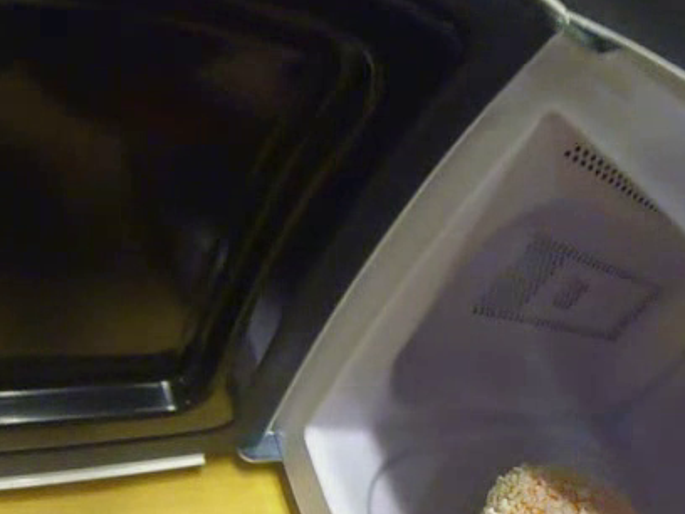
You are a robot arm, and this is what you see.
What's the camera's distance to the spot at (156, 360)? In centimeters, please. A rough figure will do.

About 21 cm.

Need depth of the spot at (449, 209) from the camera. In centimeters, please. A rough figure will do.

About 17 cm.

Checking: how far is the spot at (299, 330) from my camera right now? In centimeters, please. A rough figure will do.

About 21 cm.

Report the depth value at the spot at (328, 291). In centimeters, please. A rough figure will do.

About 20 cm.

Using depth, how far is the spot at (197, 452) from the spot at (229, 291)? In centimeters, please. A rough figure will do.

About 9 cm.

